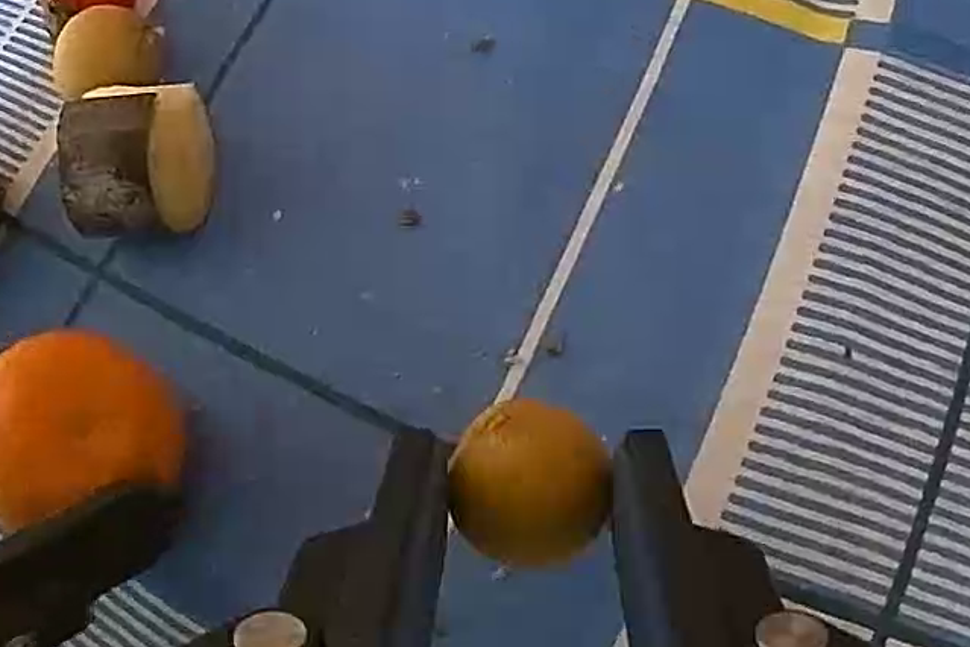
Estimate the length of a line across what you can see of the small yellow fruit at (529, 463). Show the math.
Actual size: about 2.3 cm
Opposite edges: (529, 400), (529, 567)
Size in the image = 567 - 400 = 167 px
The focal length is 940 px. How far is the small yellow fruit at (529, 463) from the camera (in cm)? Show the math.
Distance from the camera = focal length * actual size / size in the image = 940 * 2.3 / 167 = 12.9 cm
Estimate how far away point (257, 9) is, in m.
0.214
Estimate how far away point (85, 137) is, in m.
0.169
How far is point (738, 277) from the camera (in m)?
0.166
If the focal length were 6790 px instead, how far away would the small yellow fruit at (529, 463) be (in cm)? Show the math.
Distance from the camera = focal length * actual size / size in the image = 6790 * 2.3 / 167 = 93.5 cm
